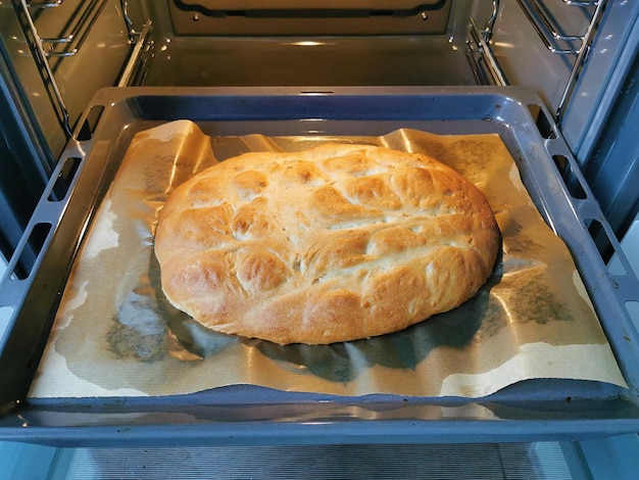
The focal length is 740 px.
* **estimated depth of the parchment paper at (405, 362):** 49.6 cm.
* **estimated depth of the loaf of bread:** 51.6 cm.
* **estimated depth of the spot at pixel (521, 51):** 70.0 cm.
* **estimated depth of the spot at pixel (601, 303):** 51.6 cm.
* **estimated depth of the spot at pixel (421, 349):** 50.2 cm.
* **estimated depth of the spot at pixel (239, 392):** 48.3 cm.
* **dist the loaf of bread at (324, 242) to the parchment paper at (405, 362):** 10.0 cm.
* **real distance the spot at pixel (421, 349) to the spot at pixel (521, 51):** 34.5 cm.
